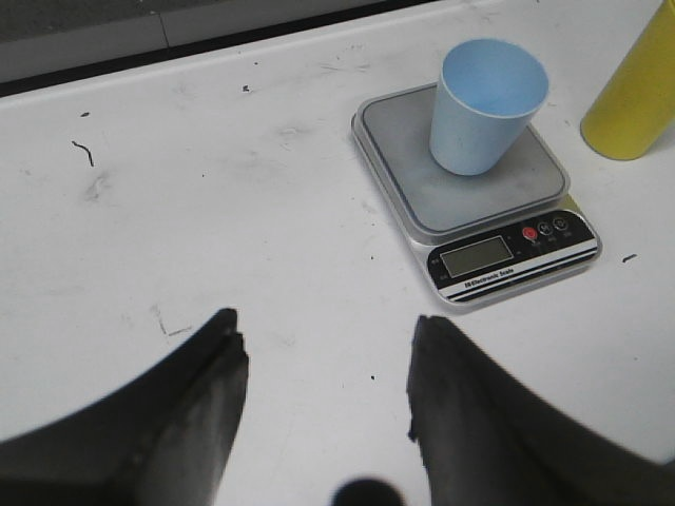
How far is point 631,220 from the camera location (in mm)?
453

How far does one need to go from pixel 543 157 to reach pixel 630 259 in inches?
4.35

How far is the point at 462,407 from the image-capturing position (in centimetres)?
9.3

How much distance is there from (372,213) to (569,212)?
16.1 centimetres

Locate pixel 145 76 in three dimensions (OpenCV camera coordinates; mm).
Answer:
(-188, -149, 505)

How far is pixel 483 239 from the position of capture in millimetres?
408

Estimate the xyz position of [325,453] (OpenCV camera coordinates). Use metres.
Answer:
(-0.009, 0.148, 0.343)

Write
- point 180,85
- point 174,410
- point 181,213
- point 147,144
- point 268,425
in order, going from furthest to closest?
point 180,85, point 147,144, point 181,213, point 268,425, point 174,410

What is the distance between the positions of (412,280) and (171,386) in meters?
0.339

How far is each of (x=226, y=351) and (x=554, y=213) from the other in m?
0.380

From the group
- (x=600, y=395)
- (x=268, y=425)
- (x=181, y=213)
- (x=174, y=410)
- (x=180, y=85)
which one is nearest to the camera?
(x=174, y=410)

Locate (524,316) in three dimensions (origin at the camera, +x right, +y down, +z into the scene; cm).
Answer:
(14.4, 6.7, 40.1)

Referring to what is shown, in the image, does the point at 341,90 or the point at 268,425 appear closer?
the point at 268,425

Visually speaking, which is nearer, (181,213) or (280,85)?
(181,213)

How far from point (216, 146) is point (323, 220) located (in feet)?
0.404

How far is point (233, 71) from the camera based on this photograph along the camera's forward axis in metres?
0.516

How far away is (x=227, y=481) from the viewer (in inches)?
13.03

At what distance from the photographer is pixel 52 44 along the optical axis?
1.525ft

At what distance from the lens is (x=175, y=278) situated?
1.309ft

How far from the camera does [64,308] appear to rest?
38.2 centimetres

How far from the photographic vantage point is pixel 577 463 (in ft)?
0.219

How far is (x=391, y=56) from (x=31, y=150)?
352mm

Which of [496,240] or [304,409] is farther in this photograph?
[496,240]
